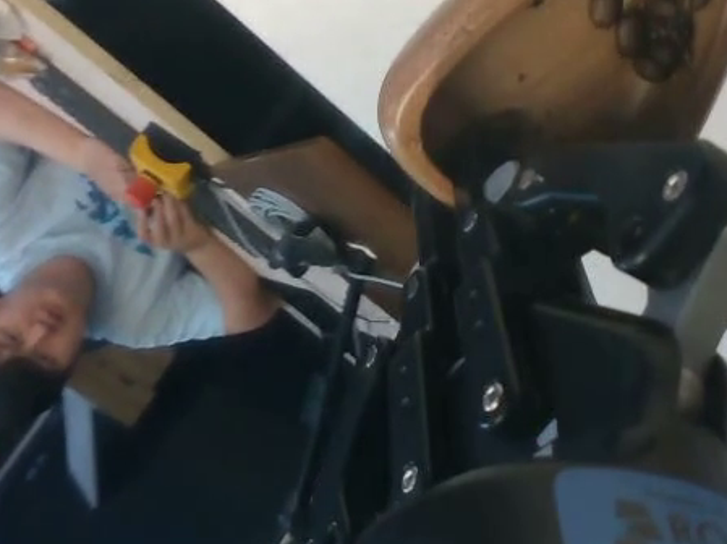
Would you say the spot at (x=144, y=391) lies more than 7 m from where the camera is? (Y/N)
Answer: N
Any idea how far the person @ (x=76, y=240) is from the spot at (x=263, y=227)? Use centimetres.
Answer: 51.7 cm
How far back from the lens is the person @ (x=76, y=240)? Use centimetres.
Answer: 182.8 cm
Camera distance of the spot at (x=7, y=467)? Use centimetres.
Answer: 488.8 cm
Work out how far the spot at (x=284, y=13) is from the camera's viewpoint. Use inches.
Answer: 25.2 in
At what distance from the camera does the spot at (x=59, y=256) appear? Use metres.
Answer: 1.810 m
